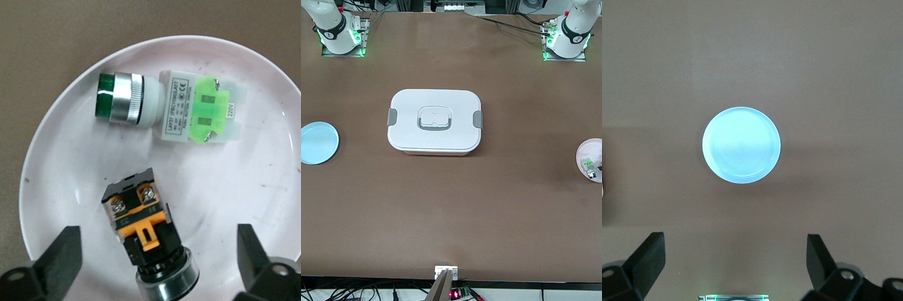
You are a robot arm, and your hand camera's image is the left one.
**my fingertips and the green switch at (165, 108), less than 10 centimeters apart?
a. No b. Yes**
b

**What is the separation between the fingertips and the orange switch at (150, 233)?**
0.017 meters

